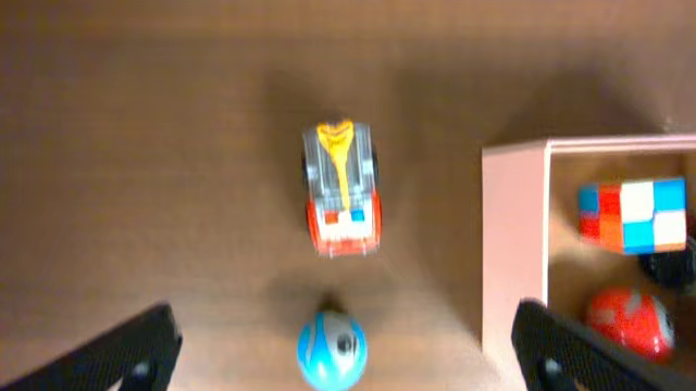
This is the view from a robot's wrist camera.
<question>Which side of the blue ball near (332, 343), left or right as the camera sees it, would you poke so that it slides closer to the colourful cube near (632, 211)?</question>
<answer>left</answer>
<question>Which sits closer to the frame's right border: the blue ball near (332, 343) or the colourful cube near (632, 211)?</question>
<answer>the colourful cube</answer>
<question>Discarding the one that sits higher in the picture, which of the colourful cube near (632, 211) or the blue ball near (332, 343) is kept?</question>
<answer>the blue ball</answer>
